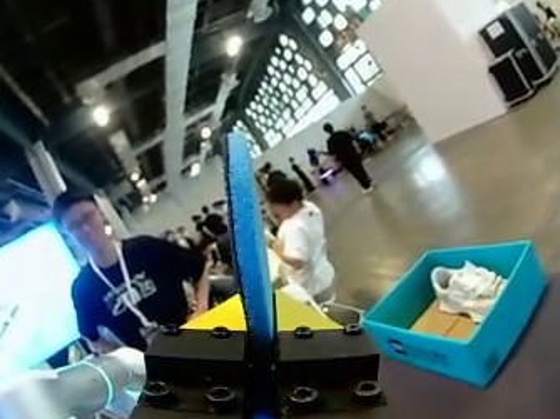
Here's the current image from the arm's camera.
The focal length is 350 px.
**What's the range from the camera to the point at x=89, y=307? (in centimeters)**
~115 cm

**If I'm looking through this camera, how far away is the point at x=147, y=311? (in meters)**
~1.19 m

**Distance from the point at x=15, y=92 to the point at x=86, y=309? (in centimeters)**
~577 cm

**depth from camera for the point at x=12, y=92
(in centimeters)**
~460 cm

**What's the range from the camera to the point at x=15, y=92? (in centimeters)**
~467 cm

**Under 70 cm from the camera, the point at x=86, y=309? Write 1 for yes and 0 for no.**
0

